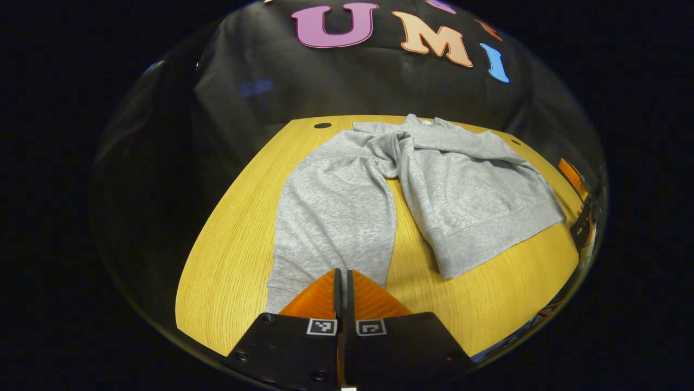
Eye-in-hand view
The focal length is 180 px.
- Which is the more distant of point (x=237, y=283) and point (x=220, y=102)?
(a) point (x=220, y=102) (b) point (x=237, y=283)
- (a) point (x=220, y=102)
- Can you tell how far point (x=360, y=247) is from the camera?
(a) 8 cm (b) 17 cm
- (b) 17 cm
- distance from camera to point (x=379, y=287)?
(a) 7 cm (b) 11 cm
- (b) 11 cm
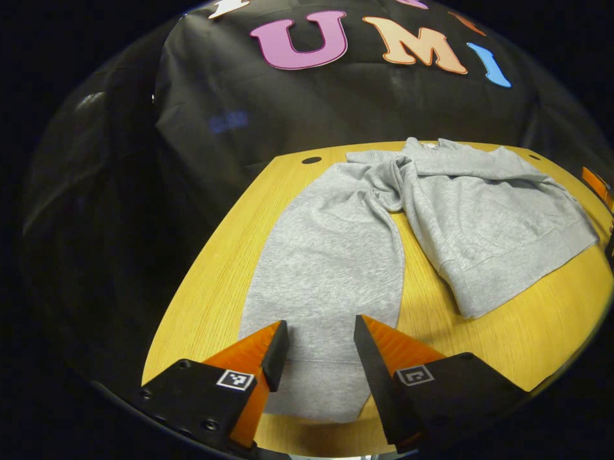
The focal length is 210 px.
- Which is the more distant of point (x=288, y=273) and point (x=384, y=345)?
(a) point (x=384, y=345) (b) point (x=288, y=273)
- (b) point (x=288, y=273)
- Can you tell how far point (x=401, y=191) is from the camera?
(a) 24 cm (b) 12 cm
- (a) 24 cm
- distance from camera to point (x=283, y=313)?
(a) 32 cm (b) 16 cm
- (b) 16 cm
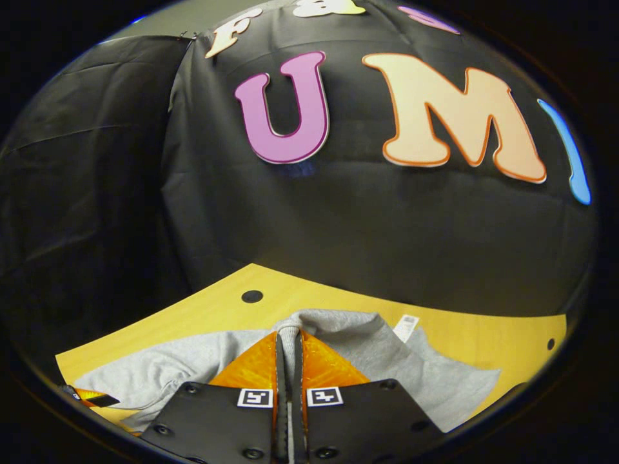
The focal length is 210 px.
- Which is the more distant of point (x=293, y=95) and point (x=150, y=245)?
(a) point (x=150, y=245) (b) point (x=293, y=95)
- (a) point (x=150, y=245)
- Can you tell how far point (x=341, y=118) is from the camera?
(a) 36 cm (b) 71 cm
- (a) 36 cm
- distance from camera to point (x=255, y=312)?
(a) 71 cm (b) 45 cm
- (b) 45 cm
